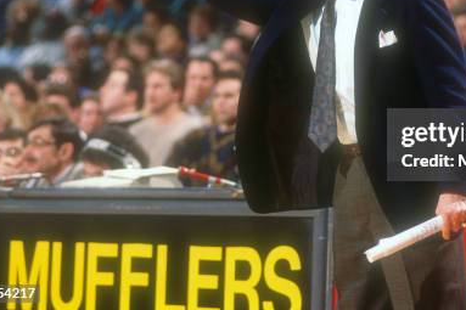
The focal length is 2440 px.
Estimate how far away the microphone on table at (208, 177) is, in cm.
883.6
